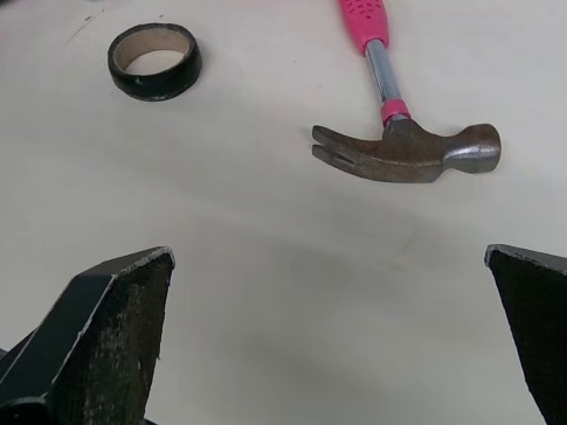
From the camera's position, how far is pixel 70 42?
248 mm

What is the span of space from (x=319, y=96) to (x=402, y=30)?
6.7 centimetres

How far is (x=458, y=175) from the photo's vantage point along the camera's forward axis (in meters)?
0.201

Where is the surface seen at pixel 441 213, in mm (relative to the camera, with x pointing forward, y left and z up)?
(191, -66, 0)

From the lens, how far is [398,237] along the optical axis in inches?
7.27

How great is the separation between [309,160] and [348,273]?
0.189ft

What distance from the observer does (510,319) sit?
0.301 ft

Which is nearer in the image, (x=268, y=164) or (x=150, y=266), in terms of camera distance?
(x=150, y=266)

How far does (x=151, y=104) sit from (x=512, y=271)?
0.186 m

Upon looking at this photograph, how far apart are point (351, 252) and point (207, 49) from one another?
138 millimetres

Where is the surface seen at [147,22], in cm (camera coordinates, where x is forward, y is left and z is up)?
(25.9, 7.5, 10.5)

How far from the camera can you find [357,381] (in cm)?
14.7

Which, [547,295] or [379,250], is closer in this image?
[547,295]

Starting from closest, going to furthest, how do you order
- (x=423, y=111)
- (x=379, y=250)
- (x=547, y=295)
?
(x=547, y=295) < (x=379, y=250) < (x=423, y=111)

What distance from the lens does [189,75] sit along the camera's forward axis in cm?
23.1

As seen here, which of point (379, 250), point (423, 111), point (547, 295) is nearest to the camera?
point (547, 295)

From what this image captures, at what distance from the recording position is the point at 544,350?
0.079 m

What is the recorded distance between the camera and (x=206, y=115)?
22.1 cm

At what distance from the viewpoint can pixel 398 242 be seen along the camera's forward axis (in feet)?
0.601

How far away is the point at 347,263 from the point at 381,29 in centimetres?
13.3

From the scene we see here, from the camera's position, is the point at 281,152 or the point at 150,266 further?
the point at 281,152

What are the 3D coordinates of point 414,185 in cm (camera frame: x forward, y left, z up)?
(19.8, -5.6, 1.2)
